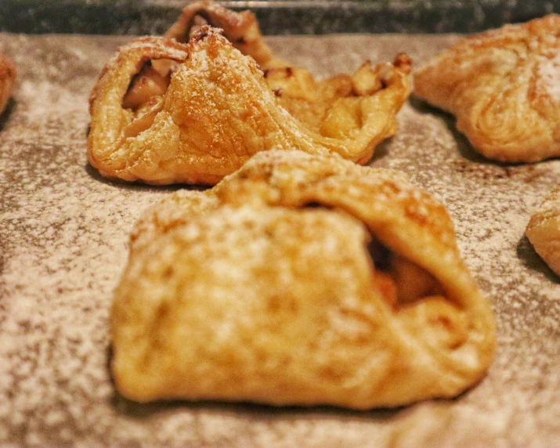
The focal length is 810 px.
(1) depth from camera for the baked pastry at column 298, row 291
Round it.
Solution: 8 in
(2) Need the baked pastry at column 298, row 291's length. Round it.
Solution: 4 in
